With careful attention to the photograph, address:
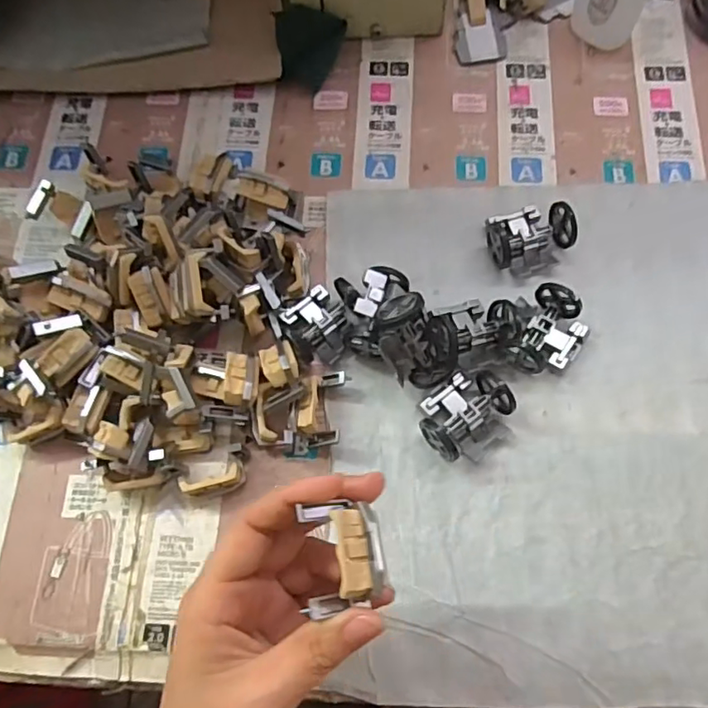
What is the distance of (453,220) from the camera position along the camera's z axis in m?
0.375

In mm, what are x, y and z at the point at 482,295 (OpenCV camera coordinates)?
(79, -35, 351)

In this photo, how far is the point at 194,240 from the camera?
32.8 centimetres

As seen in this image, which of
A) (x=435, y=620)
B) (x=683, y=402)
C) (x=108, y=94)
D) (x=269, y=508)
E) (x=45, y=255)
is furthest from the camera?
(x=108, y=94)

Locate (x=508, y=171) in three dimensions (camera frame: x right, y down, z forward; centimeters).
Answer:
(10.2, -11.8, 38.7)

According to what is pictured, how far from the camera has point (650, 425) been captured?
312mm

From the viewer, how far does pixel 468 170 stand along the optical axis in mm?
388

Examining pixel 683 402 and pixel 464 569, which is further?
pixel 683 402

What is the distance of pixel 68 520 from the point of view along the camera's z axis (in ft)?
0.997

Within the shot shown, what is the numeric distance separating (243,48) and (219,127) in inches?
2.30

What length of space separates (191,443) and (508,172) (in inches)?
10.45

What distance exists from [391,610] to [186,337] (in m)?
0.193

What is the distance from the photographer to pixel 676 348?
12.96 inches

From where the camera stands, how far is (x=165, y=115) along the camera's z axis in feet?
1.374

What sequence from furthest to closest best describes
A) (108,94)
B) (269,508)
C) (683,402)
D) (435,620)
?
(108,94), (683,402), (435,620), (269,508)

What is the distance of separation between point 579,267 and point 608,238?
0.091ft

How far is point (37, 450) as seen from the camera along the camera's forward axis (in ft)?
1.057

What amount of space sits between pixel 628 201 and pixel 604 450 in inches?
6.55

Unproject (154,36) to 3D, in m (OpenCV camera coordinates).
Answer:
(-0.138, -0.219, 0.427)

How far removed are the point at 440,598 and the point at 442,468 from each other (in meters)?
0.068

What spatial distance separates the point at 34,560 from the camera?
297 mm

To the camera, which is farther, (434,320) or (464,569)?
(434,320)

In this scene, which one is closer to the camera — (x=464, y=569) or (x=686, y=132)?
(x=464, y=569)
